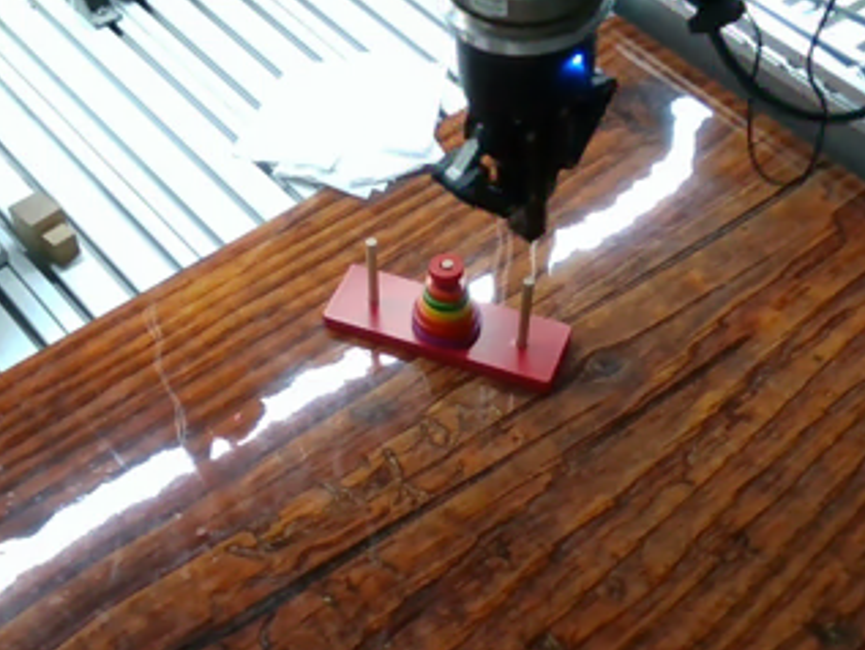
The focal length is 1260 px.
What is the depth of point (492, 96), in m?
0.66
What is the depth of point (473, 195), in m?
0.70
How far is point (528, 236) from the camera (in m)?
0.78
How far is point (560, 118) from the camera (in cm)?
69.7
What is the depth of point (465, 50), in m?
0.65
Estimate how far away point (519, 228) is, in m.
0.76
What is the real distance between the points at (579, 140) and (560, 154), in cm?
2.2
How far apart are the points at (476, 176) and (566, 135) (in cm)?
6.1
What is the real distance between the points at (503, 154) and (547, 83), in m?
0.06
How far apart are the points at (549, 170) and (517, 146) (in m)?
0.04
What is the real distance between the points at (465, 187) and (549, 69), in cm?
8.2
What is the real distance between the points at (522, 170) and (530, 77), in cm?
8.2
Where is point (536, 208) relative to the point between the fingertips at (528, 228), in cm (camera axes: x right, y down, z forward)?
0.3, -0.7, -3.0
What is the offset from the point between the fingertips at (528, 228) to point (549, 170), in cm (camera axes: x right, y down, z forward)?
1.0, -2.6, -4.8
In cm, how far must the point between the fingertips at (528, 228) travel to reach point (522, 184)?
6.2
